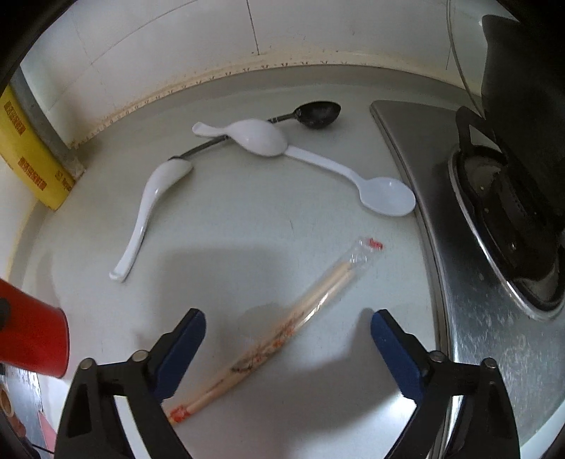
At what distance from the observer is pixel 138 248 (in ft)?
0.53

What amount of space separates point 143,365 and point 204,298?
0.07 m

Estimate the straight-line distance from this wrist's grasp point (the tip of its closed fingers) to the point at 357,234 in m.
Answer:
0.07

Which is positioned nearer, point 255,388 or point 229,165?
point 255,388

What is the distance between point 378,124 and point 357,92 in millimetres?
93

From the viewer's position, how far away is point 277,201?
0.16 meters

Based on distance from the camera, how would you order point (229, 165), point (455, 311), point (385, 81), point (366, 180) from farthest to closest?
point (385, 81) > point (229, 165) > point (366, 180) > point (455, 311)

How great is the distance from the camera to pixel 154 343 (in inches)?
4.75

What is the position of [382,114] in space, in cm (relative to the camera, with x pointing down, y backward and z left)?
(-14.6, -18.7, -10.7)

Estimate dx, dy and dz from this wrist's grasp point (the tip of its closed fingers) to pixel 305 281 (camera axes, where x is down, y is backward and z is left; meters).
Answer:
(-0.016, 0.001, -0.011)

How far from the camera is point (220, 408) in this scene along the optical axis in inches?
3.86

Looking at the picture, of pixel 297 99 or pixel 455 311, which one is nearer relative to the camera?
pixel 455 311

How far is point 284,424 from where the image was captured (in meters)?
0.09

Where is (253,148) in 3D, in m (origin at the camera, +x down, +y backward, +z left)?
(-0.087, -0.175, 0.028)

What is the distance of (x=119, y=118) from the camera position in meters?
0.27

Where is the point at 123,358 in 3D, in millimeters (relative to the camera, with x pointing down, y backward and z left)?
(85, -116, 124)

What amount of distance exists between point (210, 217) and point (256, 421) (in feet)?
0.48

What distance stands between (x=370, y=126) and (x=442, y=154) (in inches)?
3.23

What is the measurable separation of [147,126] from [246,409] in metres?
0.43

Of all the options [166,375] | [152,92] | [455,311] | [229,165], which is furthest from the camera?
[152,92]

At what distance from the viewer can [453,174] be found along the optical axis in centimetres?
13.7

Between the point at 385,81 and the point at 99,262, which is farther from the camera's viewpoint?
the point at 385,81

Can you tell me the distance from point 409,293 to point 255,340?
0.315ft

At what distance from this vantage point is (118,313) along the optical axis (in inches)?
5.28

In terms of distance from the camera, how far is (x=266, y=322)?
120mm

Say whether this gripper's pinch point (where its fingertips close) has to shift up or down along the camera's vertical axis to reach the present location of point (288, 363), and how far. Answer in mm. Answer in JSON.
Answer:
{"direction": "down", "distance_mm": 28}

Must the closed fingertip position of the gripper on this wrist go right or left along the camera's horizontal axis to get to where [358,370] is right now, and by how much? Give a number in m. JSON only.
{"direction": "right", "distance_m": 0.039}
